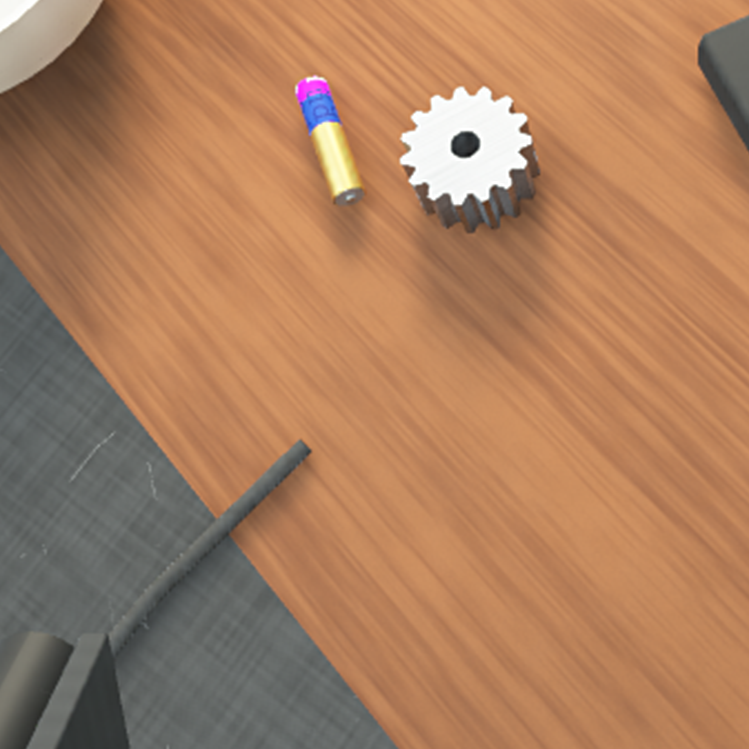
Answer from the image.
[request] Gripper fingertips — closer to the spot at (65, 310) or the gear at (481, 176)?
[reply] The gear at (481, 176).
[request] Would the gripper have to move left or right to meet the battery at (330, 143)?
[reply] Left.
[request] Please find the distance between the spot at (241, 354) and the gripper's fingertips. (in cm) Roughly is fine.
[reply] 26 cm.
[request] How far forward must the end effector still travel before its fingertips draw even with the battery at (330, 143)? (in cm) Roughly is fine.
[reply] 27 cm.
